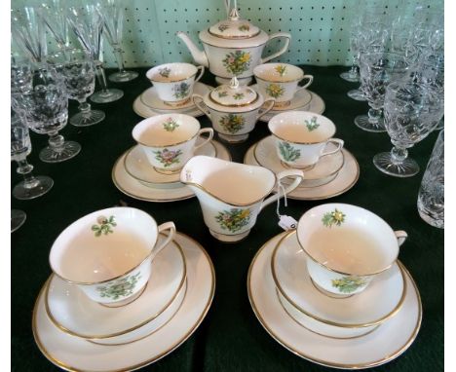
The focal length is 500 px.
(1) Does the stemmed wine glass at column 93, row 46 appear closer to the camera than point column 96, row 165 in this picture? Answer yes or no.
Solution: No
(2) Say the depth of the teapot lid at column 234, row 27.
Solution: Close to 79.8 centimeters.
(3) 20 centimeters: is the teacup at column 109, row 253 farther than that from the camera? Answer yes or no.
Solution: Yes
